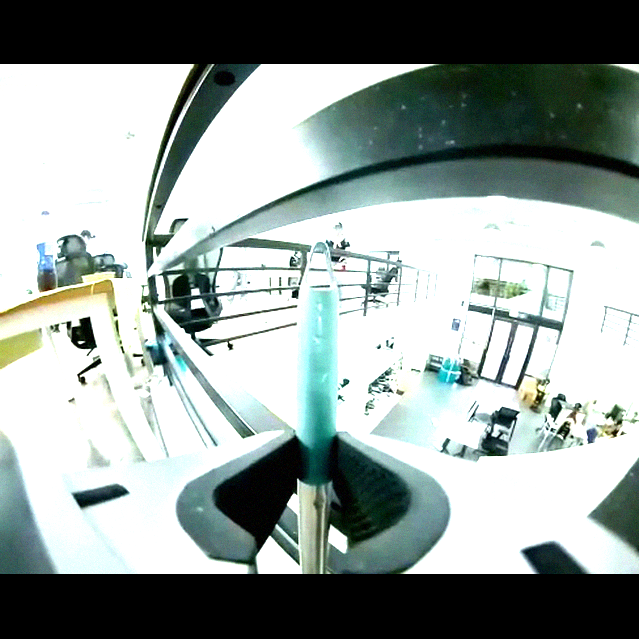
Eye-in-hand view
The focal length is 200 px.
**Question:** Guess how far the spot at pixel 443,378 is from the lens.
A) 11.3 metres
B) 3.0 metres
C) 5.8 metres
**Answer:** C

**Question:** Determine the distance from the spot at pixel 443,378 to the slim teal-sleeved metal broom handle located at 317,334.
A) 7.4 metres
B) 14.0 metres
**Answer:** A

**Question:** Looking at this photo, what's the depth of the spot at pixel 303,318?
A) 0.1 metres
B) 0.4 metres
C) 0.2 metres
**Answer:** A

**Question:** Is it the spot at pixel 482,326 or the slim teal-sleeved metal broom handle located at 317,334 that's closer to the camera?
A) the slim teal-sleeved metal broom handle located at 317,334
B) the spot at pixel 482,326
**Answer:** A

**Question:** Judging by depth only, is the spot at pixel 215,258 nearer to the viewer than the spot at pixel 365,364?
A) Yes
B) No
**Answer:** A

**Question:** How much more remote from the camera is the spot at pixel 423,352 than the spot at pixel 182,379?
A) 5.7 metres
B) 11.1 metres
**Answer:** A

